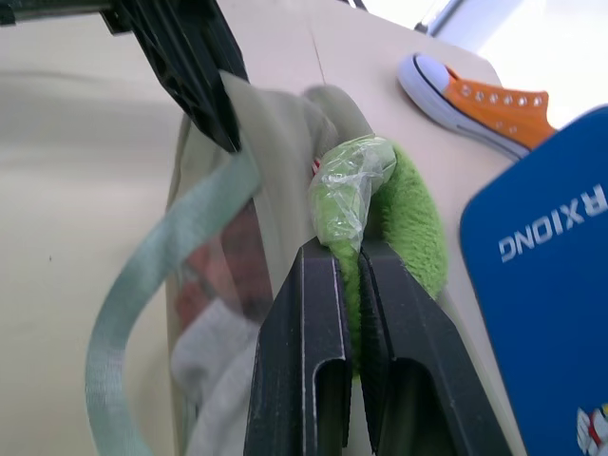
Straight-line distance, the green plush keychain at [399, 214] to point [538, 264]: 0.259 meters.
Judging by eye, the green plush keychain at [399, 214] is 0.101 meters from the camera.
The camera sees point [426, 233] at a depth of 0.099 meters.
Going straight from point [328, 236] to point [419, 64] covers 0.449 meters.
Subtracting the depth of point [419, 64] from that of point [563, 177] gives -0.169 meters.
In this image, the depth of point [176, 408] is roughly 0.195 meters.
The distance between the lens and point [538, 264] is 0.298 meters.
